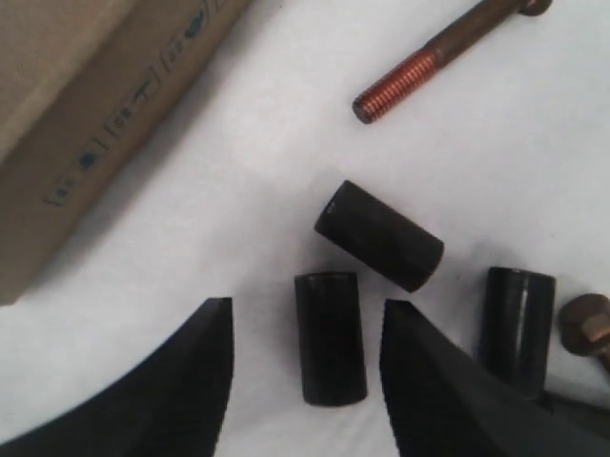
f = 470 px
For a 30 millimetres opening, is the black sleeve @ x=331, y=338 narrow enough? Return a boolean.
true
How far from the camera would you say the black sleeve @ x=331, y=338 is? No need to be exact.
~12 centimetres
